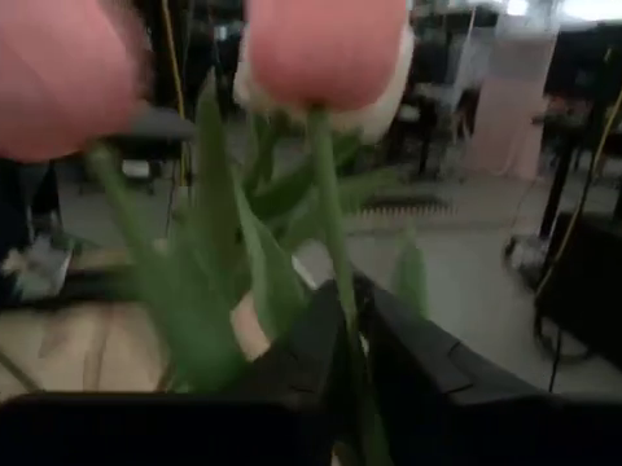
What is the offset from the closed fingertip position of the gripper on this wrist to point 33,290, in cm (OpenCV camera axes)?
(-33.6, 4.8, 38.0)

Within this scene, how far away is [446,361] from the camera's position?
2.63 inches

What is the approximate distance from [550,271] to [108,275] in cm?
205.5

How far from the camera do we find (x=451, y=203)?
3.813m

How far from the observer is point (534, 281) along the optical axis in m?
2.429

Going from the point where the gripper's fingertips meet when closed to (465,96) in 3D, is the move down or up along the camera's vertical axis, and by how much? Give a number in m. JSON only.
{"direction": "up", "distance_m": 1.461}

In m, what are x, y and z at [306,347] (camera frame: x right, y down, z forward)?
(-0.001, 0.019, 0.071)

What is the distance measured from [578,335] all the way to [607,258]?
38.4 cm

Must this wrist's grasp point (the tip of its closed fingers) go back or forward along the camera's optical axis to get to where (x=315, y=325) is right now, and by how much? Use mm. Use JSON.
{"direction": "back", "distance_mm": 28}

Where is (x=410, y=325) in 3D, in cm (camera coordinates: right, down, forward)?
(1.9, 1.8, 8.1)

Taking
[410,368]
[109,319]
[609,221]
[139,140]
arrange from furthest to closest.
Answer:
[609,221] → [139,140] → [109,319] → [410,368]

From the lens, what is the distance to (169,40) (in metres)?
1.107

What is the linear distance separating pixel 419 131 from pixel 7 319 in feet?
14.241

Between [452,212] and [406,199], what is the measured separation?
17.60 inches

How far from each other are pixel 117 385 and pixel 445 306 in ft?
6.527

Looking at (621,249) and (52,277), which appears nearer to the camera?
(52,277)

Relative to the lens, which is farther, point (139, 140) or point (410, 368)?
point (139, 140)

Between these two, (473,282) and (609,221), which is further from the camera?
(473,282)

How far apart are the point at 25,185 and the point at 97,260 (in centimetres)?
13.2

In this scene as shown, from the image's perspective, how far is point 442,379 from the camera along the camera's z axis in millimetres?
62

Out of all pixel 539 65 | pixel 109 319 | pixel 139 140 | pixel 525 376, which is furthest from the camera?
pixel 539 65

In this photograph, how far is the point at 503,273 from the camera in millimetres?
2553

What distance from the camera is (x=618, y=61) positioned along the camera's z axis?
201.0 cm

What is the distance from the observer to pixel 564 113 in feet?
8.086

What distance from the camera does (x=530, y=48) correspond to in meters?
4.004

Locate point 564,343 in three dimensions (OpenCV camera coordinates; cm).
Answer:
(114.8, 50.3, 187.5)

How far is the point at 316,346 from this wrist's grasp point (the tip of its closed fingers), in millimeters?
39
